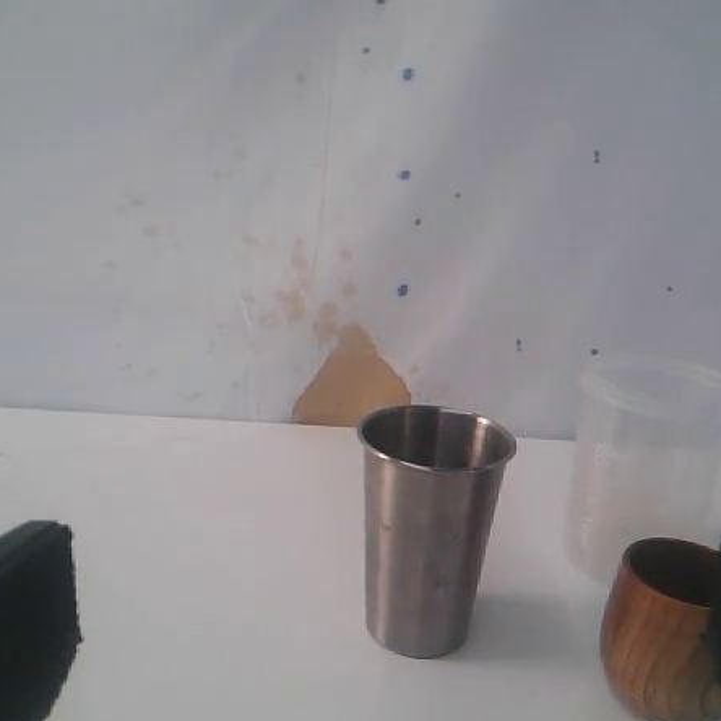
Physically, the tumbler is about 141 millimetres in length.
The physical width of the tumbler comes out to 68 millimetres.
Relative to the camera, the tumbler sits at a depth of 412 millimetres.
The z-distance from the camera to the wooden cup is 391 millimetres.
